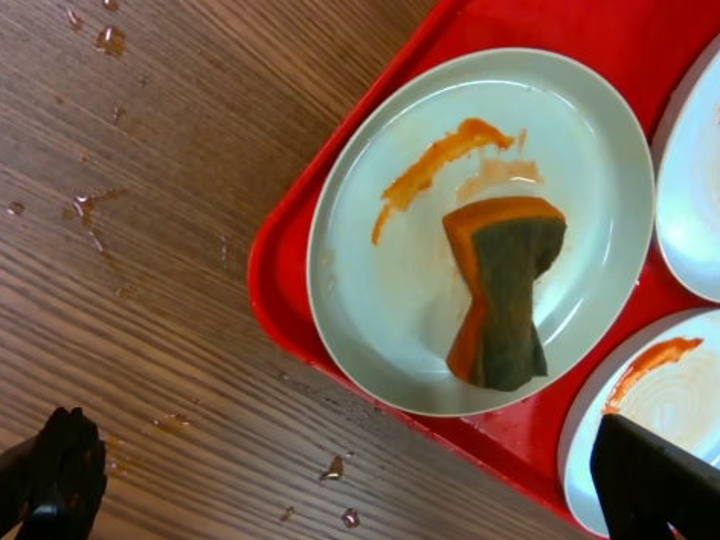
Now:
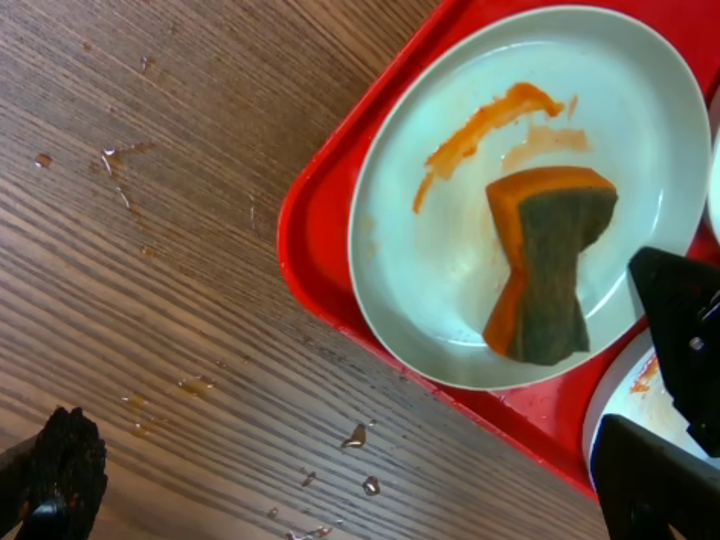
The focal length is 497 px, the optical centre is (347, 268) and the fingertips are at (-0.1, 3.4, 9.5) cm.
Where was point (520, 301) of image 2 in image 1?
[481, 328]
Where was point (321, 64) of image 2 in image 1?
[286, 111]
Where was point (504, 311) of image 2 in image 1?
[466, 339]
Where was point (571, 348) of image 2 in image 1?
[529, 374]
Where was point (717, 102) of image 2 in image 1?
[658, 137]
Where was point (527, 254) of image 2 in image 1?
[484, 283]
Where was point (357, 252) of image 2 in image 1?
[317, 283]
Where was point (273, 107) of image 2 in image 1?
[242, 152]
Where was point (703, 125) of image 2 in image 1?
[646, 160]
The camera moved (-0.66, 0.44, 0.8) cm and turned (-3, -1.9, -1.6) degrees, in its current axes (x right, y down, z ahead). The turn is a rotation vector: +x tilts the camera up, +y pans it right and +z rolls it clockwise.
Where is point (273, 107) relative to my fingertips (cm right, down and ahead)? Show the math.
In image 1: (242, 152)
Lens distortion: small, but the shift is too small to rely on once the turn is undone
Estimated depth: about 20.5 cm
Right of the camera = (x - centre x) * depth / focal length = (273 - 347) * 20.5 / 497 = -3.1 cm
Down from the camera = (y - centre y) * depth / focal length = (107 - 268) * 20.5 / 497 = -6.6 cm
Offset = (right, down, depth) - fingertips = (-3.1, -6.6, 20.5) - (-0.1, 3.4, 9.5) = (-3.0, -10.0, 11.0) cm
Would closing now pinch that exact spot? no
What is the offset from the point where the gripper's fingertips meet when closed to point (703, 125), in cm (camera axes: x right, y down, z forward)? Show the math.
In image 1: (646, 160)
Lens distortion: small
Corrected for the turn = (646, 160) rotated by (3, 1.9, 1.6) degrees = (676, 139)
Parallax in x = 676 - 703 = -27 px
Pixels from centre = 676 - 347 = 329 px
Depth = (focal length * move right - pixels from centre * move ahead) / parallax = (497 * (-0.66) - 329 * 0.8) / (-27) = (-328.02 - 263.2) / (-27) = -591.22 / (-27) = 21.9 cm
Right of the camera: about 15.9 cm
Down from the camera: about -6.4 cm
Offset = (right, down, depth) - fingertips = (15.9, -6.4, 21.9) - (-0.1, 3.4, 9.5) = (16.0, -9.8, 12.4) cm
Would closing now pinch that exact spot? no
